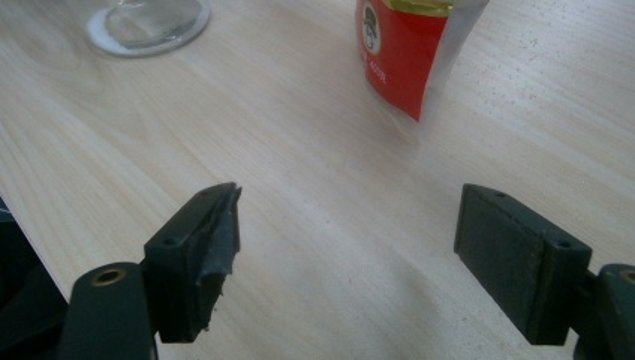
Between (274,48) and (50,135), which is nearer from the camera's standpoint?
(50,135)

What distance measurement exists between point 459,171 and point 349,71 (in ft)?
0.275

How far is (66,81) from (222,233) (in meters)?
0.172

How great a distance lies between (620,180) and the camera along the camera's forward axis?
0.498ft

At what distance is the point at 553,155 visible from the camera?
159 mm

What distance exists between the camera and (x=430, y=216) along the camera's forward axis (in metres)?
0.143

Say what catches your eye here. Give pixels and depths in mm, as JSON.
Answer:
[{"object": "pouch", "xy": [405, 51], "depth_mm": 134}, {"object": "jar", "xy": [146, 18], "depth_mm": 212}]

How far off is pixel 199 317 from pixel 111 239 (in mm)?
89

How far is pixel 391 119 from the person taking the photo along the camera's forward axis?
17.1 centimetres

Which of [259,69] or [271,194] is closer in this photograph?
[271,194]

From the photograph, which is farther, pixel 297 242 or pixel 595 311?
pixel 297 242

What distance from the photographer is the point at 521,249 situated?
0.072m

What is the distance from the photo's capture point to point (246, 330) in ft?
0.389

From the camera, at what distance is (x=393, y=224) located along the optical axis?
0.462 feet

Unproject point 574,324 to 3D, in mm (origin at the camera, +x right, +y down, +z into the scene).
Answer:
(53, 30, 67)

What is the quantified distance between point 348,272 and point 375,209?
1.22 inches

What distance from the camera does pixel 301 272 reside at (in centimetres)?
13.0

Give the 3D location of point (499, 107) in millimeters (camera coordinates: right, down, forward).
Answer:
(99, -40, 174)
